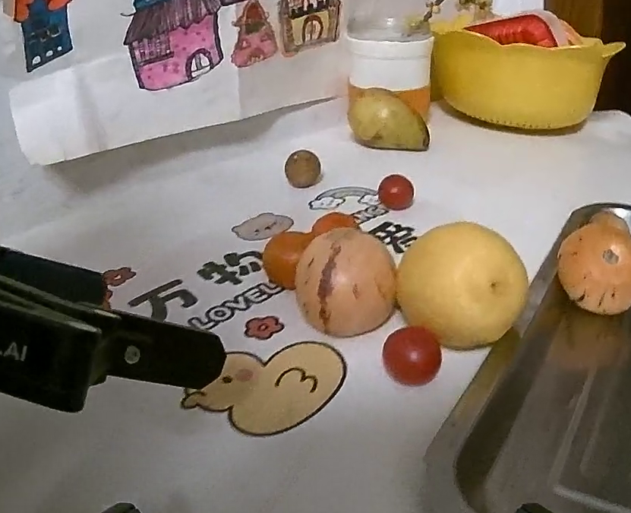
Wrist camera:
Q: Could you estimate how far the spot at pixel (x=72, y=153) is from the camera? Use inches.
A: 15.0in
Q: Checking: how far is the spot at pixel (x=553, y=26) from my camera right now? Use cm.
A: 47.1cm
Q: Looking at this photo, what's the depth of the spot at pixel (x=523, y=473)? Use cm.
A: 18.5cm
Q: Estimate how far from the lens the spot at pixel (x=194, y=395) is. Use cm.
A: 23.2cm
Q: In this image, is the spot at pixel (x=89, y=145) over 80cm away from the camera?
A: no
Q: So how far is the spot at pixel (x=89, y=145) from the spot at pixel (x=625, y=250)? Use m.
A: 0.353m
